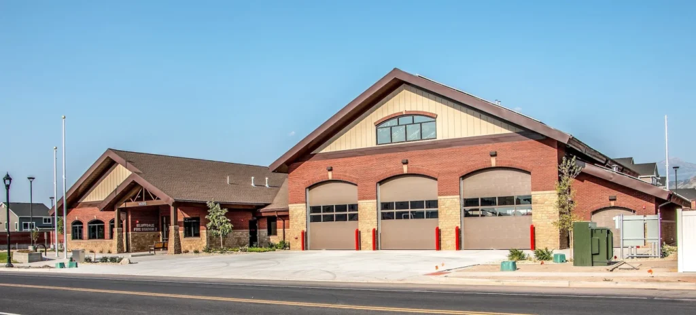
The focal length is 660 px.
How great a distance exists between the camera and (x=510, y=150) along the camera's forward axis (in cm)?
3341

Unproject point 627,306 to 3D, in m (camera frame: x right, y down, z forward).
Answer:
(5.61, 2.99, 13.31)

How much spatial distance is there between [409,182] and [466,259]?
364 inches

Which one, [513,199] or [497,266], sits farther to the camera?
[513,199]

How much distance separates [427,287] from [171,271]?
1364cm

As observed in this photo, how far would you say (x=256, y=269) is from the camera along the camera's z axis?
2725cm

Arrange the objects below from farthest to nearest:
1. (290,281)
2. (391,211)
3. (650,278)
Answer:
(391,211), (290,281), (650,278)

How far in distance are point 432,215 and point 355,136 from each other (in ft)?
21.3

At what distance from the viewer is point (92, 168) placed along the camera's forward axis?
158ft

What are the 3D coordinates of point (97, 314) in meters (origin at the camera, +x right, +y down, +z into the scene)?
(-5.36, 3.37, 14.20)

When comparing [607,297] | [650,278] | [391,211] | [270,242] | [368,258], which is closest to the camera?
[607,297]

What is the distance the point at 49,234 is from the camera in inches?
2446

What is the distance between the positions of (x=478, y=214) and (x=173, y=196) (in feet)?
60.7

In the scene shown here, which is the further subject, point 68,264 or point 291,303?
point 68,264

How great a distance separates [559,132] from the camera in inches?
1233

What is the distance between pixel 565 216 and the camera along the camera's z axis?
2681 cm

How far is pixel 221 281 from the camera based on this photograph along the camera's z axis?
909 inches

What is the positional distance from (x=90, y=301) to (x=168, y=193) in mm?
24821

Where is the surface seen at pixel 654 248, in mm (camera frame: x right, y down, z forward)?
(12074, 3597, 26109)

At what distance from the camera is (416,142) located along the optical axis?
119ft

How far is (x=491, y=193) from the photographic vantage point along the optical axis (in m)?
34.2

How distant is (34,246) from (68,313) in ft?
157

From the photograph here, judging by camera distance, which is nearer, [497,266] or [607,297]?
[607,297]
